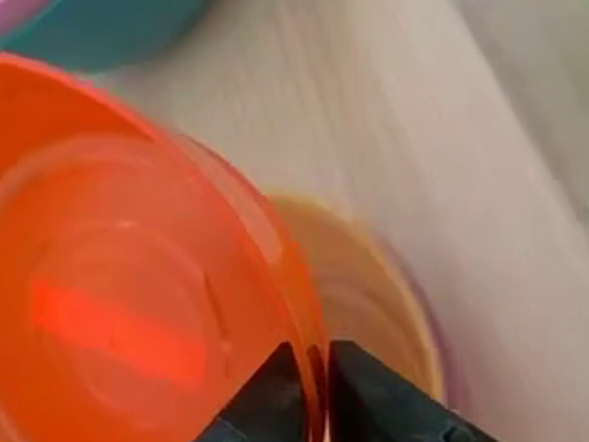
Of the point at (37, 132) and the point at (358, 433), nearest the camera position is the point at (358, 433).
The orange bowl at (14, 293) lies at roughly 14.3 cm from the camera.
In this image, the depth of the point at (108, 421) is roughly 14.1 cm.
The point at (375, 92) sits 20.5 cm from the camera.
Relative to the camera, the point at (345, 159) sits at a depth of 20.3 cm.
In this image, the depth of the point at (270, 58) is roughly 23.2 cm.
